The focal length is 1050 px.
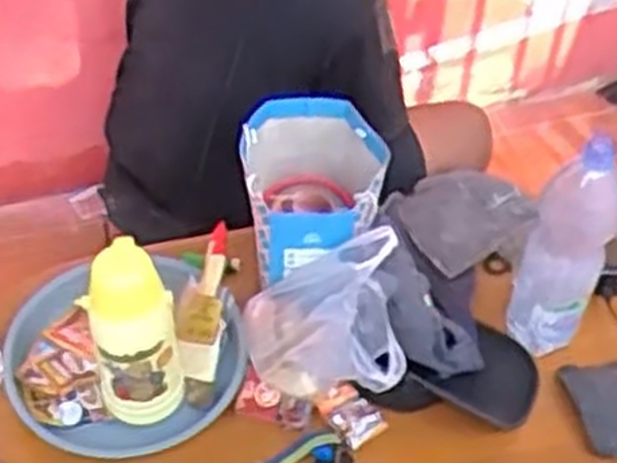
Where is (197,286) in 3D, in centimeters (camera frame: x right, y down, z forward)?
(-13.3, 6.6, 125.6)

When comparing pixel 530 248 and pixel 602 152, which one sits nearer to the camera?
pixel 602 152

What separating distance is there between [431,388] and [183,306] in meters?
0.305

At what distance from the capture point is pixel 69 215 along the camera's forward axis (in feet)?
6.049

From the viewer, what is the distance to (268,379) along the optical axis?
1178 mm

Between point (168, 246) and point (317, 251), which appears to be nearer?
point (317, 251)

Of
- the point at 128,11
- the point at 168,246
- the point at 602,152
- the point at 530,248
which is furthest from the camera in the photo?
the point at 128,11

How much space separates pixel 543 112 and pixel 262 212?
116.5cm

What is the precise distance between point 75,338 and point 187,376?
0.468 feet

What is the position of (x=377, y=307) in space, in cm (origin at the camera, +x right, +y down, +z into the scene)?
(7.3, 8.2, 113.7)

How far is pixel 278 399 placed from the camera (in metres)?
1.197

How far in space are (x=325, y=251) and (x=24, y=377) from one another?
38.1cm

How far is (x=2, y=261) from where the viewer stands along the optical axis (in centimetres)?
177.6

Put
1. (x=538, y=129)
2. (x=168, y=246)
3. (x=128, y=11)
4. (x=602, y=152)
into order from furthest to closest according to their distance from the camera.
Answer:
(x=538, y=129) → (x=128, y=11) → (x=168, y=246) → (x=602, y=152)

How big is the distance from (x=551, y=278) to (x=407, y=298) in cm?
16.7

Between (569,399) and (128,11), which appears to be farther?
(128,11)

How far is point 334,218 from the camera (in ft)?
3.827

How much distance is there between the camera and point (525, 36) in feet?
6.890

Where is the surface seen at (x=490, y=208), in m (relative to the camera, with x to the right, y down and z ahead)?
(0.237, -0.029, 1.415)

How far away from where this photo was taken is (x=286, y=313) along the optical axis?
120.1 cm

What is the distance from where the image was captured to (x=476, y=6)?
6.605 feet

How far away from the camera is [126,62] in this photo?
1620mm

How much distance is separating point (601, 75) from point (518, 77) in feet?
0.621
